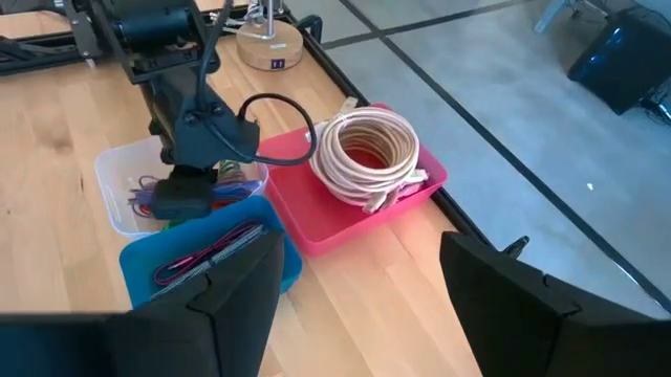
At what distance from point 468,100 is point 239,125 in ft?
6.705

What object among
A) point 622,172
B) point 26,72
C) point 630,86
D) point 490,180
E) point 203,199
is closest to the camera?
point 203,199

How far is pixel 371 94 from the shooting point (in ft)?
6.612

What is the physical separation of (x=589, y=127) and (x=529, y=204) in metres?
0.910

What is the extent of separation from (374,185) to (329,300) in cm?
16.7

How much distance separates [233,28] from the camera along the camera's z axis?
2.378 feet

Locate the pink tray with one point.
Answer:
[346, 226]

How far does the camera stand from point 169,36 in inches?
12.12

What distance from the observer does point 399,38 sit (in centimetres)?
240.9

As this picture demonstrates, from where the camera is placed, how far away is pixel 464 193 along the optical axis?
169.5 centimetres

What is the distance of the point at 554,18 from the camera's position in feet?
9.345

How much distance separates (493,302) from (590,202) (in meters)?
2.164

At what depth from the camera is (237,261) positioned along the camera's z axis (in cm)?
8.2

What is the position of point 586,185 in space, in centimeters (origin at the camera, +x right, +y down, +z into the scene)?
(138.9, -0.9, 185.6)

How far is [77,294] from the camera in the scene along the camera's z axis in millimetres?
418

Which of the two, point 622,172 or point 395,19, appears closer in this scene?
point 622,172

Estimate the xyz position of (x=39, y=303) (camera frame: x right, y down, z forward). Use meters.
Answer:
(-0.355, 0.140, 0.407)

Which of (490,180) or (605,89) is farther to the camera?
(605,89)
